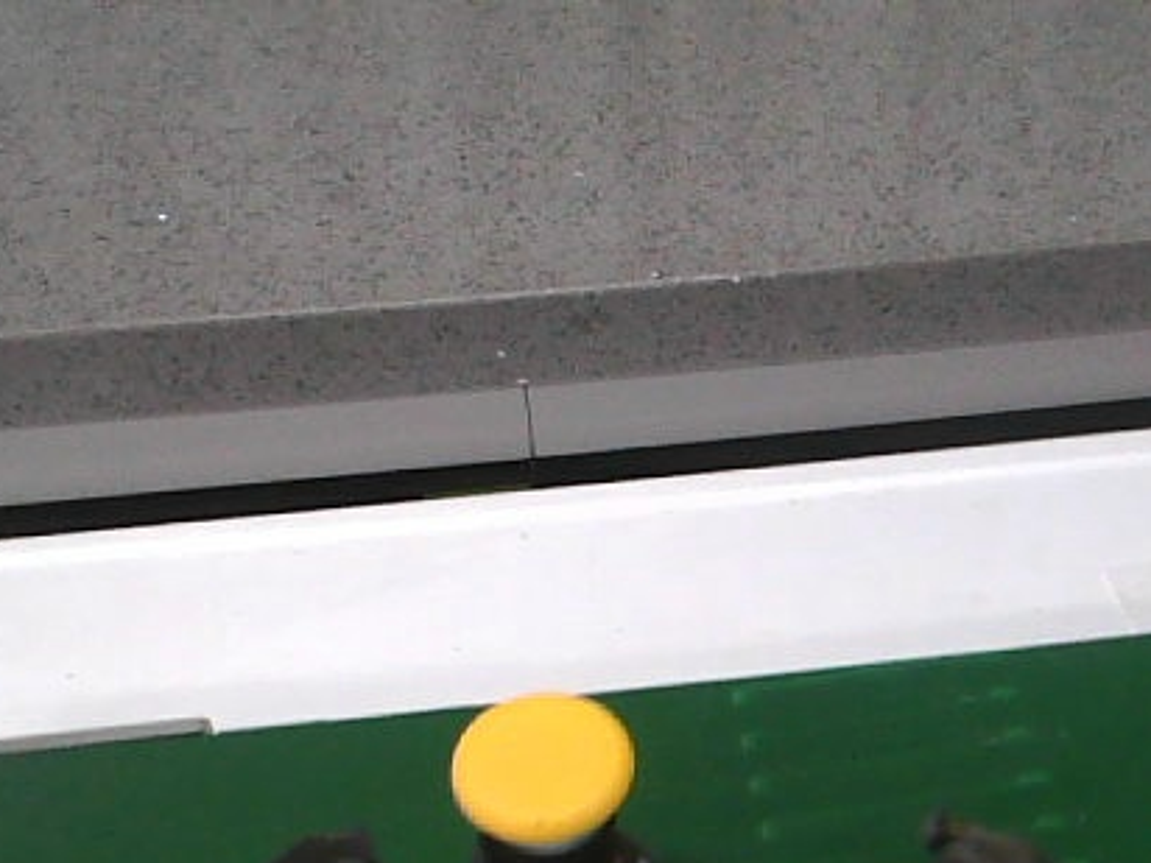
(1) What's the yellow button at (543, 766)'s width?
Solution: Maybe 3.9 cm.
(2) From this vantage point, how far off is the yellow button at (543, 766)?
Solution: I'd say 29.2 cm.
